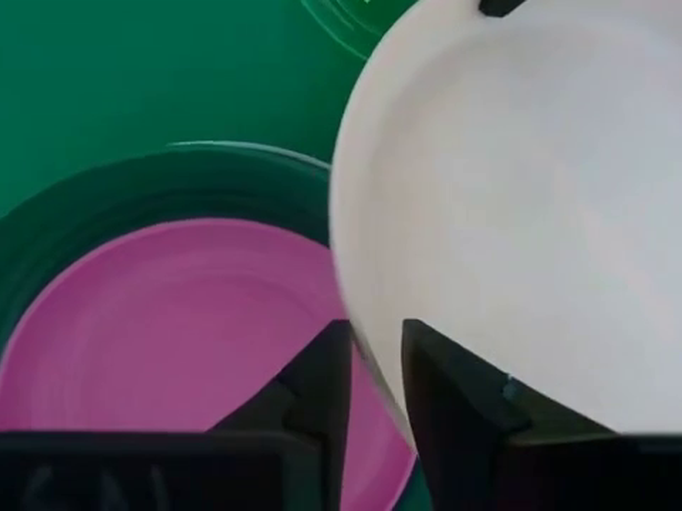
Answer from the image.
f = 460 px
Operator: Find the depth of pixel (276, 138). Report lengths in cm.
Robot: around 22.5 cm
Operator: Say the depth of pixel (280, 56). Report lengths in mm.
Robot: around 220 mm
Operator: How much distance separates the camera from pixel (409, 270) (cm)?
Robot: around 13.0 cm
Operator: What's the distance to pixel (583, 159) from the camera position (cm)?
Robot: around 15.0 cm
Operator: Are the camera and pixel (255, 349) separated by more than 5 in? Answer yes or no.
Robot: yes
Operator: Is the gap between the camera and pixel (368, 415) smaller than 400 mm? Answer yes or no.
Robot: yes
